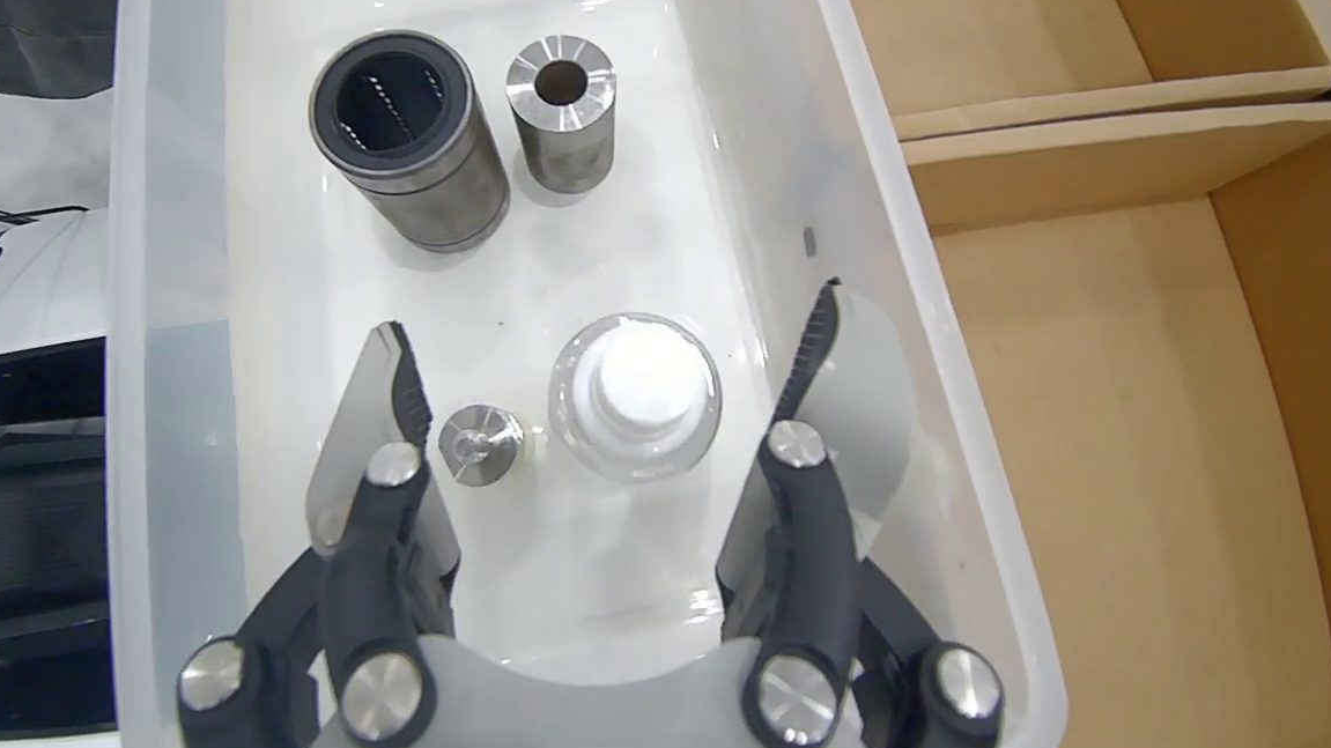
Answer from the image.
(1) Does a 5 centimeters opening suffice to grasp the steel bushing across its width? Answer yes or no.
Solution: yes
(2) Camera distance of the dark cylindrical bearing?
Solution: 16.4 centimeters
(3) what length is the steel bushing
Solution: 6.0 centimeters
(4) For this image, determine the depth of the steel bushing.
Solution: 18.7 centimeters
